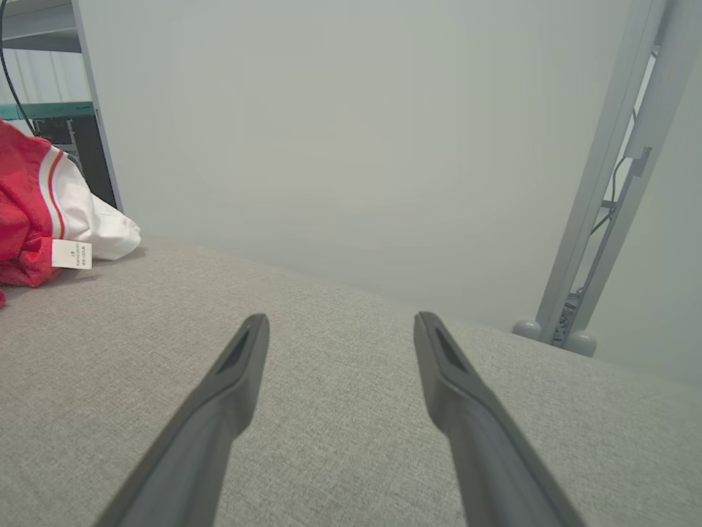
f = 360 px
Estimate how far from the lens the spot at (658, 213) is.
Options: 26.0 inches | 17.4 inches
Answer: 17.4 inches
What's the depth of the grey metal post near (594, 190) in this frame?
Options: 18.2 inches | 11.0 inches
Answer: 18.2 inches
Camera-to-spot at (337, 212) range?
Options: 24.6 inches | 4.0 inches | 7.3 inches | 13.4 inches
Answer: 24.6 inches
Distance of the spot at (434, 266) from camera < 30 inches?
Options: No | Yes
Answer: Yes
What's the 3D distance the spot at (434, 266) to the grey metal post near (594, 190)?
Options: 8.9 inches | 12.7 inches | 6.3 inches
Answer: 8.9 inches
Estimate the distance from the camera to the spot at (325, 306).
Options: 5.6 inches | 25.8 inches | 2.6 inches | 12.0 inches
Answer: 12.0 inches
